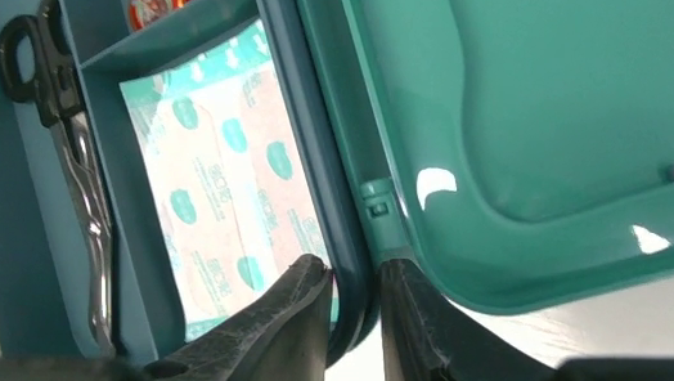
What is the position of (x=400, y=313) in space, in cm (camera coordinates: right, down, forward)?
(1.3, 2.4, 10.7)

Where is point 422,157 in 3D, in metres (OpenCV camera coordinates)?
(0.028, -0.010, 0.177)

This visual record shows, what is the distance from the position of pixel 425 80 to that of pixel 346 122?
3.4cm

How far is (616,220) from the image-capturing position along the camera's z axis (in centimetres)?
14.9

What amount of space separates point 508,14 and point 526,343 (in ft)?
0.49

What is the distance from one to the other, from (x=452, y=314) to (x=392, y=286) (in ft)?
0.09

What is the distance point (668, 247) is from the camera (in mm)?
144

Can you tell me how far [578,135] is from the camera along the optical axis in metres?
0.17

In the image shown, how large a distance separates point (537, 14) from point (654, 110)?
1.79 inches

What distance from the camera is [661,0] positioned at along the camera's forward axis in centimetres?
16.0

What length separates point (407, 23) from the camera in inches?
7.04

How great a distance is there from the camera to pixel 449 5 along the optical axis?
17.7 centimetres

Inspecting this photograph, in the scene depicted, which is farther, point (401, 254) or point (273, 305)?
point (401, 254)

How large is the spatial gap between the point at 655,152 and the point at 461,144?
0.06 metres

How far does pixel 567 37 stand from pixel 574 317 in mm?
128

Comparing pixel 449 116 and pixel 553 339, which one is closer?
pixel 449 116

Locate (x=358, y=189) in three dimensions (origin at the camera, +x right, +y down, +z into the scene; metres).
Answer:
(0.006, 0.000, 0.158)

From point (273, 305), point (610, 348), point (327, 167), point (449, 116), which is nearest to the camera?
point (273, 305)

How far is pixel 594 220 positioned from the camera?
0.497 feet

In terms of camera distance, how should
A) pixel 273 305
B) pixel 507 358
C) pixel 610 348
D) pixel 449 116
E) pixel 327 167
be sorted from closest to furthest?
pixel 507 358 → pixel 273 305 → pixel 327 167 → pixel 449 116 → pixel 610 348

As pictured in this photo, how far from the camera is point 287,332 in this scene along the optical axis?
0.300 feet

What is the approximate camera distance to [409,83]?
17.8cm

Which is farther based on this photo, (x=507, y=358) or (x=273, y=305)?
(x=273, y=305)
